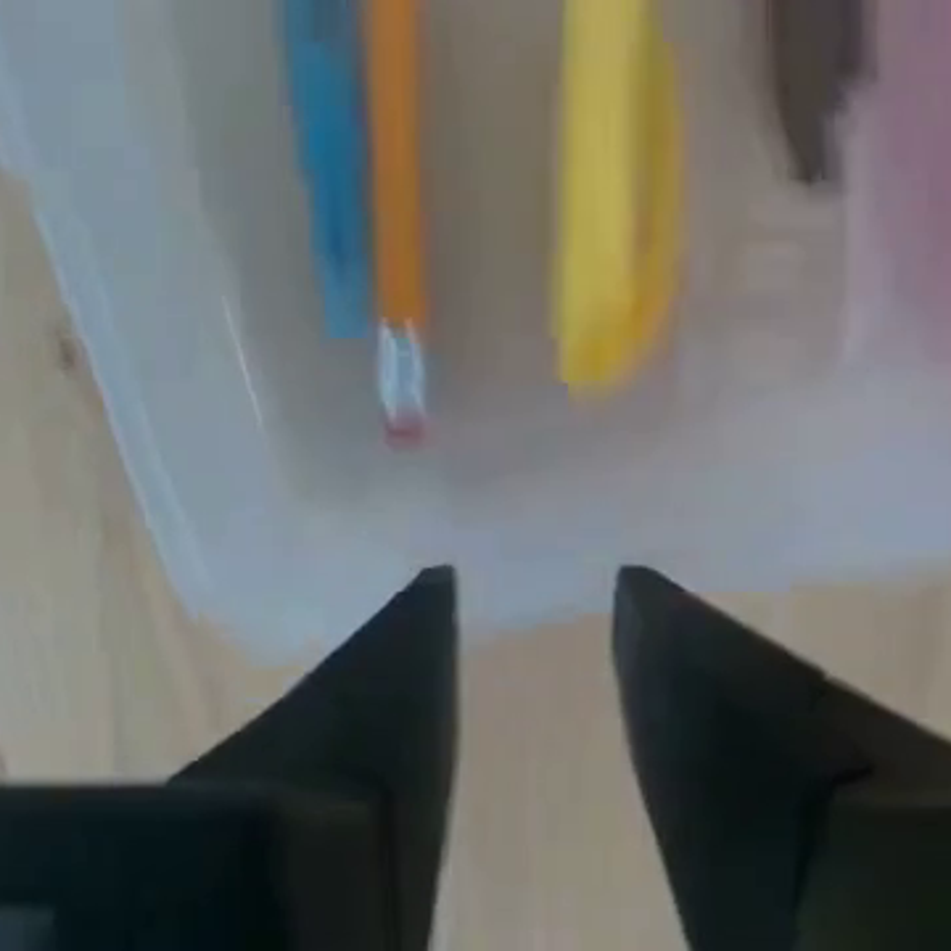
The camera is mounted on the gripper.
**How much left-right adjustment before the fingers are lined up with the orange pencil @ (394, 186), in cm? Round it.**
Looks like 2 cm to the left.

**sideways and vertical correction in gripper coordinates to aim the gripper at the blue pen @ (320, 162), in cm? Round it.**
Move the gripper 3 cm to the left and 5 cm up.

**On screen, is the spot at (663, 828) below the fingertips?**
Yes.

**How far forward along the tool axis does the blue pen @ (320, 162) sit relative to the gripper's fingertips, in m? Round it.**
About 0.04 m, forward only.

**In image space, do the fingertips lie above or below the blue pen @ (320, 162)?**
In the photo, the fingertips are below the blue pen @ (320, 162).

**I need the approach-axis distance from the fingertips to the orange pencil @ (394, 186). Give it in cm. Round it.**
Something like 4 cm.

